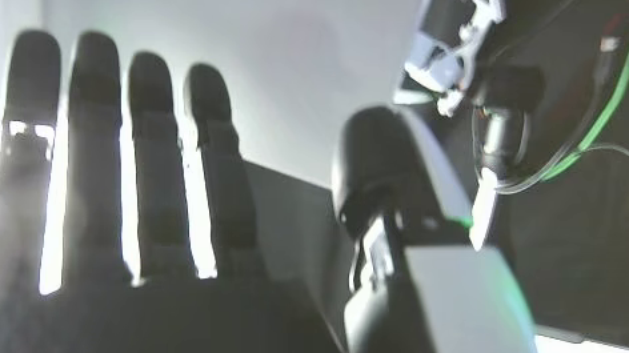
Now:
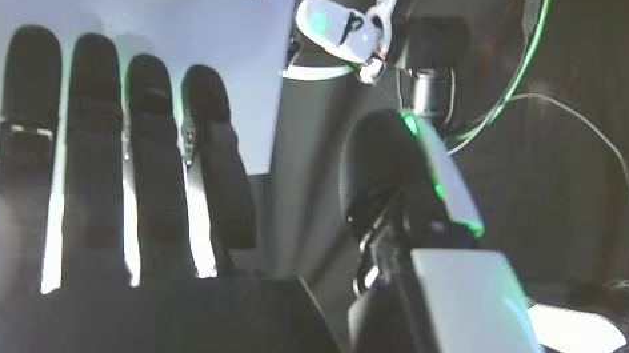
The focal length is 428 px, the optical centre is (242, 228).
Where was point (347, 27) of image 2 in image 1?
[431, 56]
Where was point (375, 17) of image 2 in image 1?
[459, 57]
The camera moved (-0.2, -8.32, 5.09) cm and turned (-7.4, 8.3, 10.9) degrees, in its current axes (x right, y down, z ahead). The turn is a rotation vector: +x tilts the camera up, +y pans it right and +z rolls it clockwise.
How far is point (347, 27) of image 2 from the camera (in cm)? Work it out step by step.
In image 1: (431, 56)
Lens distortion: small
Without the rotation = (431, 56) rotated by (7.4, -8.3, -10.9) degrees = (330, -30)
Disparity in y = -30 − 27 = -57 px
Pixels from centre = -30 − 228 = -258 px
Depth = (focal length × move down − pixels from centre × move ahead) / disparity = (428 × (-8.32) − (-258) × 5.09) / (-57) = (-3560.96 − (-1313.22)) / (-57) = -2247.74 / (-57) = 39.4 cm
